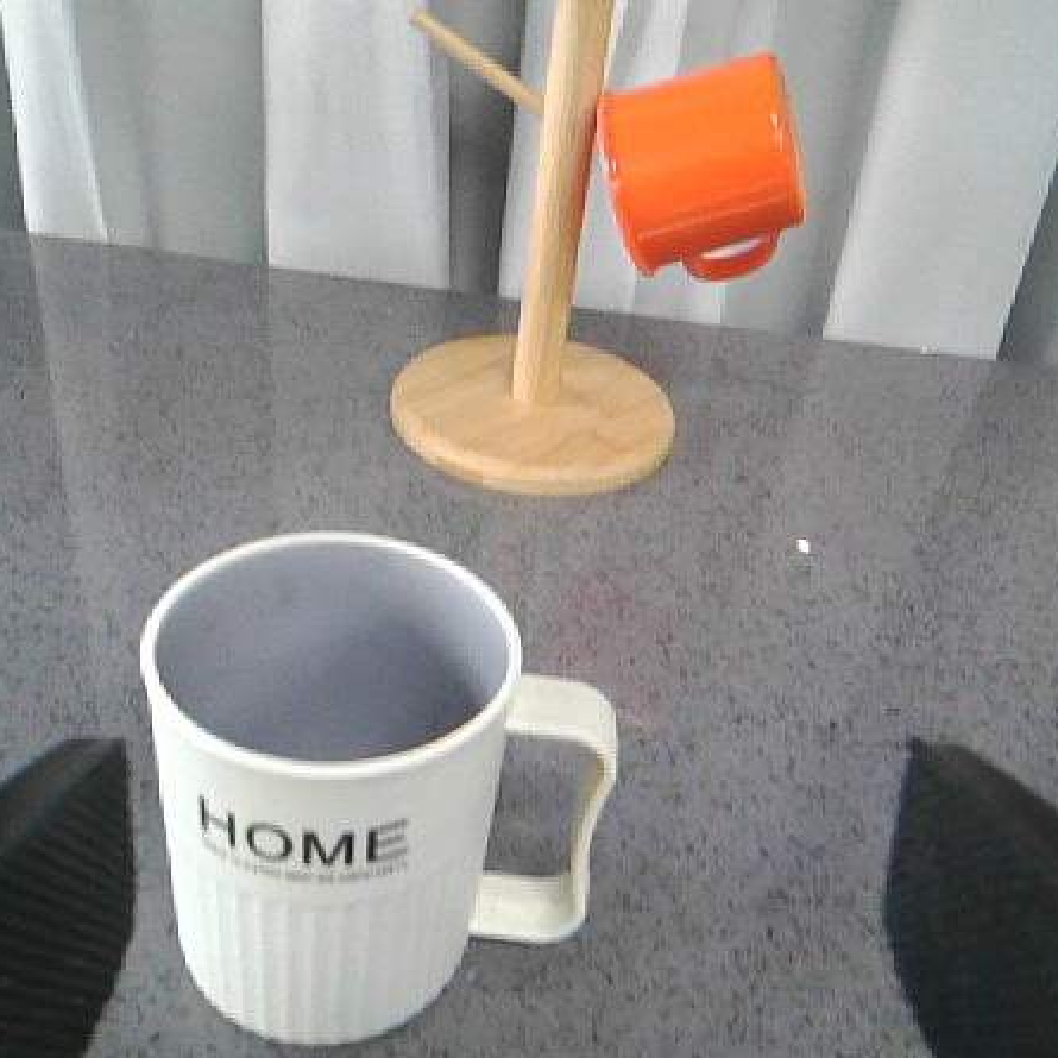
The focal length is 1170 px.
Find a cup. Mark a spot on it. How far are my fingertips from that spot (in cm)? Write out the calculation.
Where the fingertips would meet: at (542, 864), depth ~ 11.7 cm
Cup: at (343, 771), depth ~ 22.7 cm
Forward = object depth - fingertip depth = 22.7 - 11.7 = 11.0 cm
Right of the fingertips ~ -3.6 cm
Down from the fingertips ~ 1.2 cm
Straight-line distance = sqrt(forward**2 + right**2 + down**2) = sqrt(11.0**2 + (-3.6)**2 + 1.2**2) = 11.6 cm
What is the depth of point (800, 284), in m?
0.64
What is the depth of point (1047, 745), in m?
0.40
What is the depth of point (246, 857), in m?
0.24
